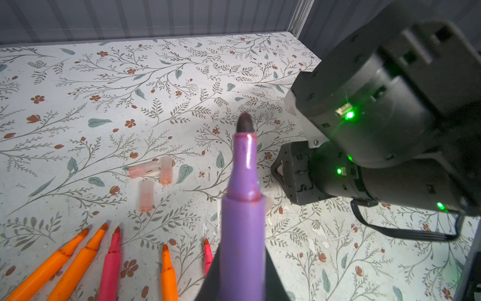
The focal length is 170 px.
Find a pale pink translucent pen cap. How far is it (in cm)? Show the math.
Position in the image: (146, 184)
Endpoints: (145, 211), (147, 180)
Size in pixels = sqrt((147 - 145)**2 + (211 - 180)**2) = 31 px
Actual size ~ 3.9 cm
Depth = focal length * actual size / size in pixels = 170 * 3.9 / 31 = 21.4 cm
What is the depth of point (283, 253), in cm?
23.1
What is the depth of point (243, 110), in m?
0.361
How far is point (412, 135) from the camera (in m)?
0.088
